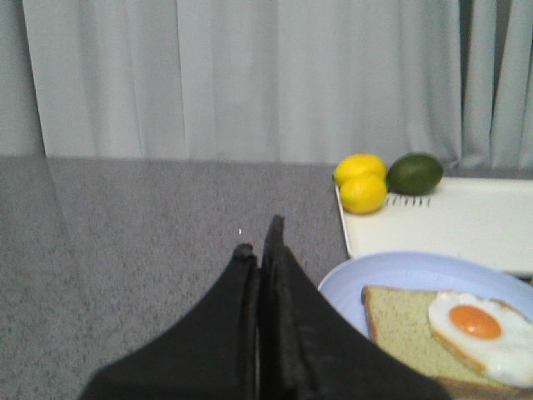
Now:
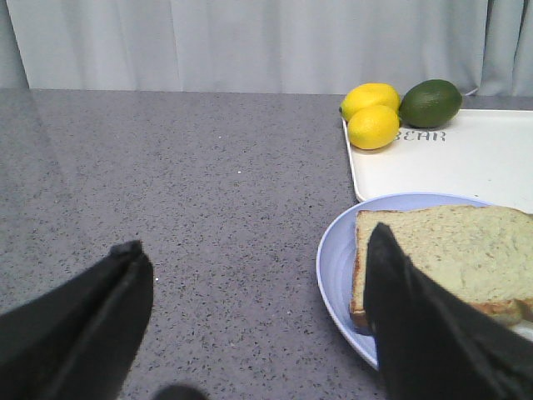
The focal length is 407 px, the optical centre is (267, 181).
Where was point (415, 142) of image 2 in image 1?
[402, 207]
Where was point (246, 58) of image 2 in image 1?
[247, 131]
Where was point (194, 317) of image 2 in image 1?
hidden
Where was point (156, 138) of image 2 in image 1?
[163, 201]
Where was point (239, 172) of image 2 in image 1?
[240, 232]
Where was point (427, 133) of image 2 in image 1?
[413, 199]
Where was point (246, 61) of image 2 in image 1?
[248, 133]
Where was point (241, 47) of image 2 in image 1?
[243, 121]
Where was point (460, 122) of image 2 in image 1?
[443, 190]
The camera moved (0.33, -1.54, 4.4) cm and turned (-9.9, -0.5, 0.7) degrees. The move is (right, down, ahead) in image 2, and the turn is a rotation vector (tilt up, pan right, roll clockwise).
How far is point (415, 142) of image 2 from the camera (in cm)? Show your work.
Match in image 1: (402, 207)
Lens distortion: small
Without the rotation = (402, 207) rotated by (9.9, 0.5, -0.7) degrees = (406, 135)
Shift in x = 406 − 415 = -9 px, too small to triangulate
Depth by eye ≈ 57.0 cm
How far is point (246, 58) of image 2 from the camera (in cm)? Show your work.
Match in image 1: (247, 131)
Lens distortion: small
Without the rotation = (247, 131) rotated by (9.9, 0.5, -0.7) degrees = (249, 58)
Shift in x = 249 − 246 = 3 px, too small to triangulate
Depth by eye ≈ 71.7 cm
